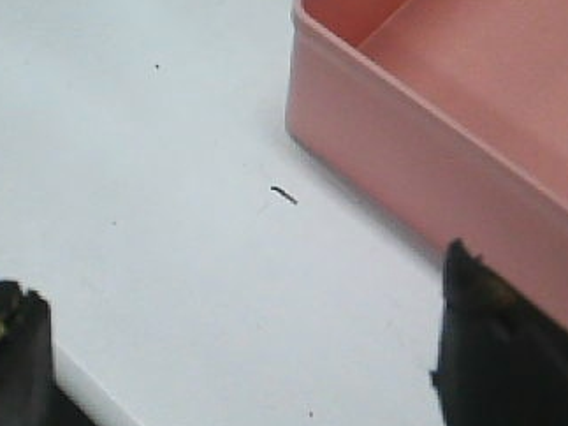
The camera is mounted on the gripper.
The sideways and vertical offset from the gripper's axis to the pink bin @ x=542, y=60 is 177 millimeters to the right and 82 millimeters down.
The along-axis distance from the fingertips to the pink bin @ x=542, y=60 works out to 378 millimeters.
